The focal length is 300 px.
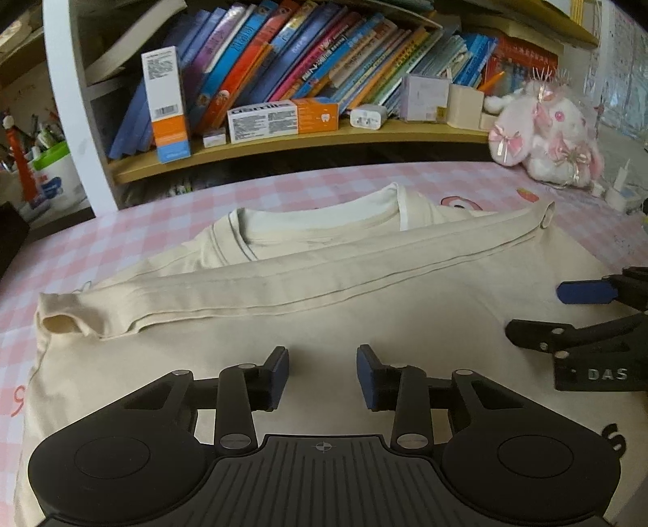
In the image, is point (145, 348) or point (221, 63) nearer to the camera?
point (145, 348)

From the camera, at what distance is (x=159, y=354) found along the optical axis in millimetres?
159

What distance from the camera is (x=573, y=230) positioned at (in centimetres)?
28.7

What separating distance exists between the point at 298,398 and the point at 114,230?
294mm

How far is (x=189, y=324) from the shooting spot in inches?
6.96

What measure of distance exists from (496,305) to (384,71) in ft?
1.254

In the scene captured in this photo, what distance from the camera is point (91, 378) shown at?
0.148 metres

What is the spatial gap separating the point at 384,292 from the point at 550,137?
1.349 feet

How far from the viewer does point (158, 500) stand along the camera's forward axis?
1.47 inches

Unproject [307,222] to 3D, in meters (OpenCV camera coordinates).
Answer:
(-0.015, -0.050, 0.266)

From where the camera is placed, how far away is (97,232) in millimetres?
287

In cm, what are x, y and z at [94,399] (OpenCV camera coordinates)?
(-14.5, 7.5, 13.8)

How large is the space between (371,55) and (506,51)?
0.283 metres

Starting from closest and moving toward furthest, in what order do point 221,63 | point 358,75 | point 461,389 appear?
point 461,389, point 221,63, point 358,75

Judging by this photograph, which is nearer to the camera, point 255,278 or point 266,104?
point 255,278

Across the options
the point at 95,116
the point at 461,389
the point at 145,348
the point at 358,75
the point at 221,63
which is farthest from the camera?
the point at 358,75

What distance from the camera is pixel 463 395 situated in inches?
3.03

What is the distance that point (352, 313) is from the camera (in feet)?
0.601

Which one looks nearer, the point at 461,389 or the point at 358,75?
the point at 461,389

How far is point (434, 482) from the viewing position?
4.5 cm

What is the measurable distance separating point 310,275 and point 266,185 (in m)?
0.189

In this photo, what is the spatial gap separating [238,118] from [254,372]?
0.331 m

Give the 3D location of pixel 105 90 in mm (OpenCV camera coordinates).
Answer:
(-288, -248, 258)
